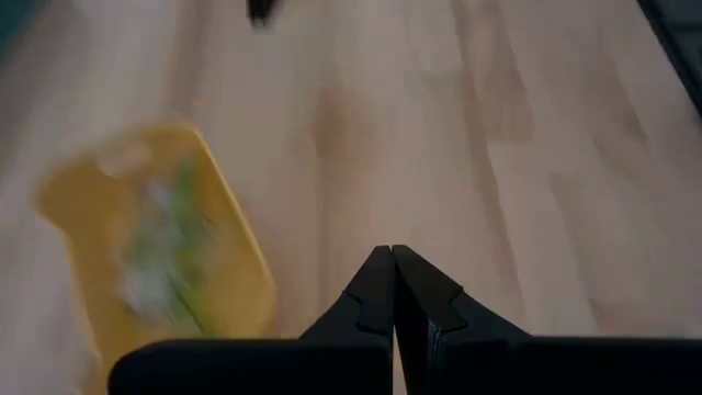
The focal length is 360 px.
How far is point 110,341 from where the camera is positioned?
202 mm

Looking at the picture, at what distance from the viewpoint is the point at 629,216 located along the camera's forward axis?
27.1 centimetres

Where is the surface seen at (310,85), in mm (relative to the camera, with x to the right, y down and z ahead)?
(-39, -106, 326)

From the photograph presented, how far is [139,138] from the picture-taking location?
23.2cm

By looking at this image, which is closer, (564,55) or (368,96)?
(368,96)

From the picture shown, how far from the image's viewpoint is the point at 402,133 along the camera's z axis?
0.303 m

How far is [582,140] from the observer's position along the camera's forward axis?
0.988ft

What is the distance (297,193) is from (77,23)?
310mm

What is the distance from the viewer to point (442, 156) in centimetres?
29.4

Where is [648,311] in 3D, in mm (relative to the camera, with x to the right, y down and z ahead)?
(202, 76, 241)

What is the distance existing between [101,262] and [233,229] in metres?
0.085

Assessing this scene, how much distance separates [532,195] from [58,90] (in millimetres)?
426

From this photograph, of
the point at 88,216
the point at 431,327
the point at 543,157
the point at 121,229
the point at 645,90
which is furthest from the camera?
the point at 645,90

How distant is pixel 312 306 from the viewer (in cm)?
24.1

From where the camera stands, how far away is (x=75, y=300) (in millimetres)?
243

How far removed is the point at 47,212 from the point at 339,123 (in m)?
0.210

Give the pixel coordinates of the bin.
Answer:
[181,247]

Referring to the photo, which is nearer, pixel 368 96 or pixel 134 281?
pixel 134 281
